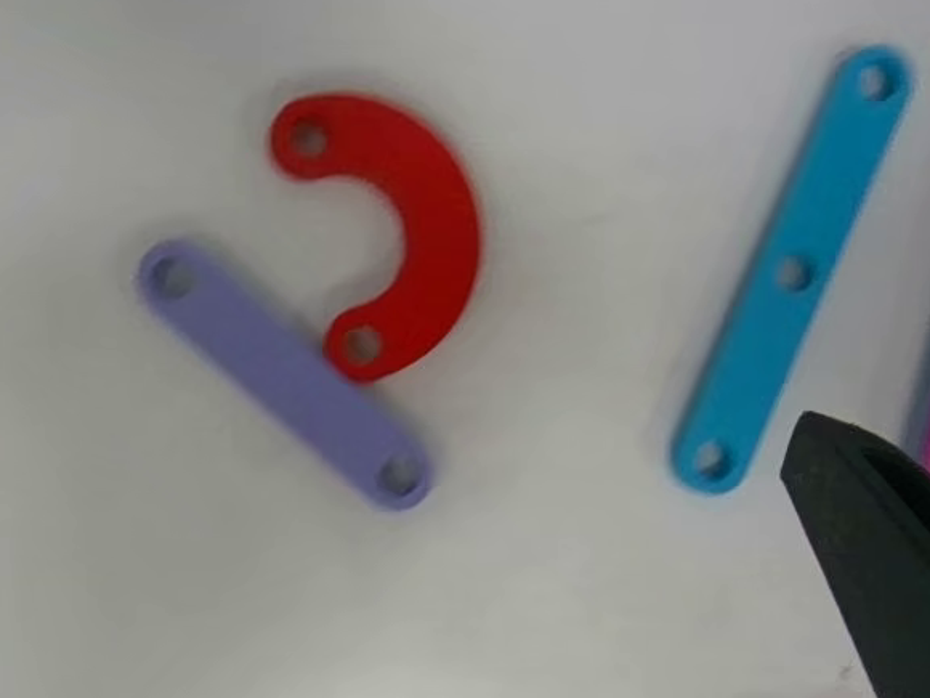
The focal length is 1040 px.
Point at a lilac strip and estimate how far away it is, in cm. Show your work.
Location: (286, 376)
Opposite edges: (147, 251), (427, 492)
Apparent size = √((427 - 147)² + (492 - 251)²) = 369 px
Actual size ≈ 8.8 cm
Distance = focal length · actual size / apparent size = 1040 · 8.8 / 369 = 24.8 cm
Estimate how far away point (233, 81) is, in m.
0.251
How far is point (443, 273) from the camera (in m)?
0.250
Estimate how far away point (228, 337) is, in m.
0.246
